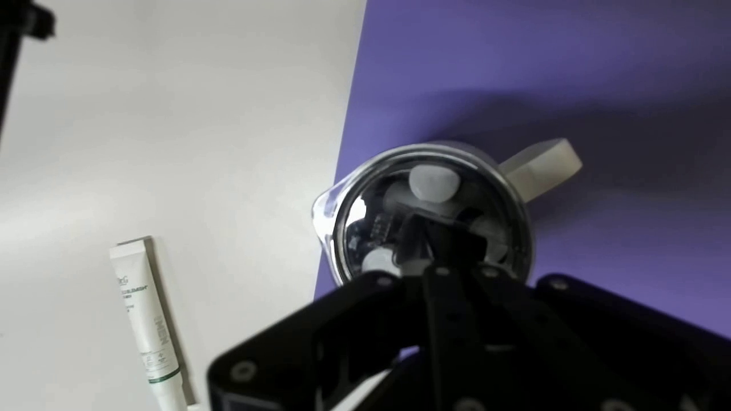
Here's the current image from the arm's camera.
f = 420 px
I'm trying to tell which is farther from the camera, the white handle near 539,168 or the spot at 93,274.
The spot at 93,274

Which one is deeper in the image, the spot at 376,294 or the round lid near 366,225?
The round lid near 366,225

Can you tell me whether the spot at 107,310 or the spot at 689,300 is closer to the camera?
The spot at 689,300

Which is farther out, the spot at 226,381 or the spot at 384,116?
The spot at 384,116

What's the distance to the spot at 260,170 from the camera position? No need to be exact.
295 millimeters

